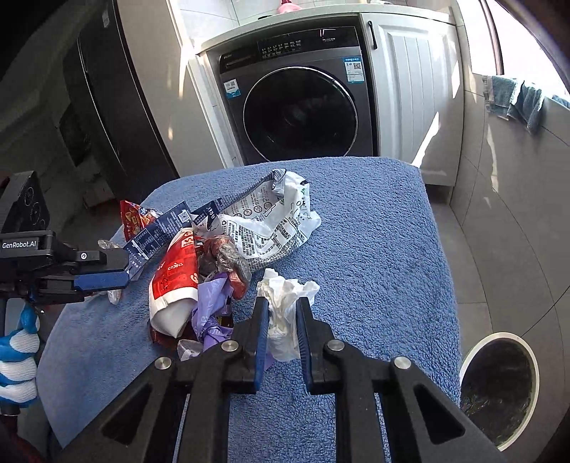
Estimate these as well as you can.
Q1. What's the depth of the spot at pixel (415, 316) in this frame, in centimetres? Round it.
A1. 15 cm

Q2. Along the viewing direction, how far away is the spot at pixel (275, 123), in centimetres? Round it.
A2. 82 cm

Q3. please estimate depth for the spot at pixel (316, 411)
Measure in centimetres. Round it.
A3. 12 cm

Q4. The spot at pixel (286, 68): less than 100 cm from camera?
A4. yes

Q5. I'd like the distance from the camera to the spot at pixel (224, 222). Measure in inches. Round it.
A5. 8 in

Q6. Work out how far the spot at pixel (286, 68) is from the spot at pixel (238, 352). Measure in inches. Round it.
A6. 36 in

